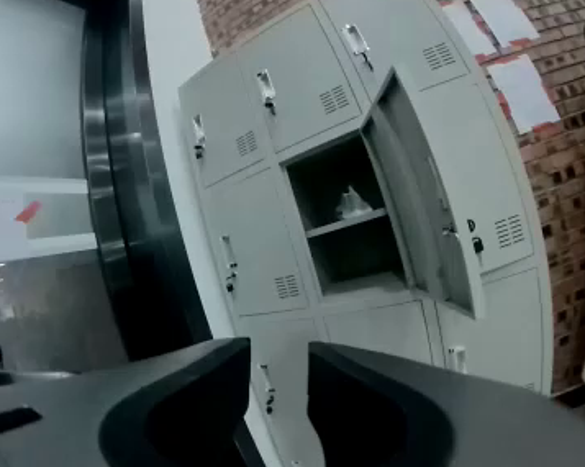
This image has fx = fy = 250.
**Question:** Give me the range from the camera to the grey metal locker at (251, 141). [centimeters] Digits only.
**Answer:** 71.8

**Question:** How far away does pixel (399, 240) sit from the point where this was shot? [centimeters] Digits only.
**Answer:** 57.8

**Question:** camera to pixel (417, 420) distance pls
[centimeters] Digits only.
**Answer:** 4.6

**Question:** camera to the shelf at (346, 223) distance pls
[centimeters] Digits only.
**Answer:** 67.7

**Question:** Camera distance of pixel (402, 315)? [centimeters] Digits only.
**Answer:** 59.1

